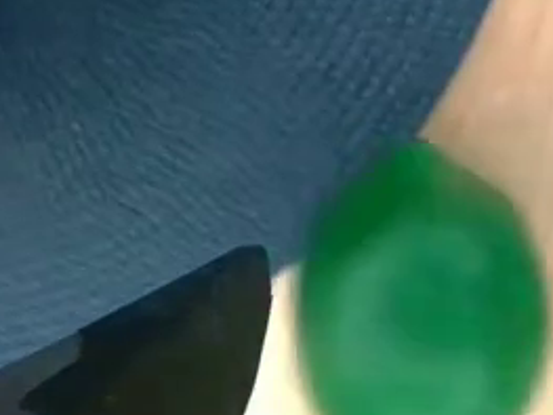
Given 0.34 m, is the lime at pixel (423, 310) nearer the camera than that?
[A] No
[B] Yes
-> B
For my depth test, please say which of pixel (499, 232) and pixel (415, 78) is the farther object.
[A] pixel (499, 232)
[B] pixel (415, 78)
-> B
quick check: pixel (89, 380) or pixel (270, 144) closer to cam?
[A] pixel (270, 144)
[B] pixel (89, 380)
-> B
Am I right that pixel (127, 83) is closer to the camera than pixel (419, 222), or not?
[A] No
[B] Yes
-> A
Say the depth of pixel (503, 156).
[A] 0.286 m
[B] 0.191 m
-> B
